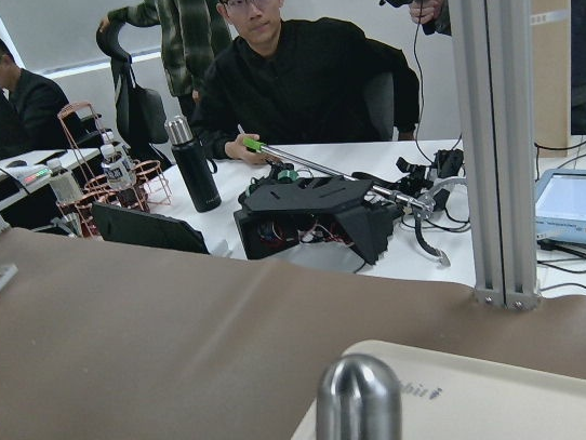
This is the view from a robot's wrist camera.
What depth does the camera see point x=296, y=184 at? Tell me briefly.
Roughly 0.998 m.
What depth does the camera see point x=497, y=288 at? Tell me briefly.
Roughly 0.568 m.
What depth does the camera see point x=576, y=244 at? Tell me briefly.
Roughly 0.794 m.
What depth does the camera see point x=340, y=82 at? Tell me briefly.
Roughly 1.597 m.
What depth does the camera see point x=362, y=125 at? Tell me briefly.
Roughly 1.679 m.
